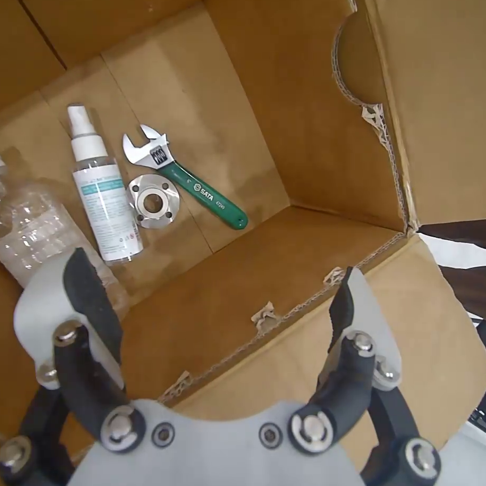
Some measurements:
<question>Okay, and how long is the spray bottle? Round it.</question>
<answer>About 14 cm</answer>
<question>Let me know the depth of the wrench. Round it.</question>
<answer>About 26 cm</answer>
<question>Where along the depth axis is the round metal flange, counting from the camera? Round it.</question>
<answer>About 27 cm</answer>
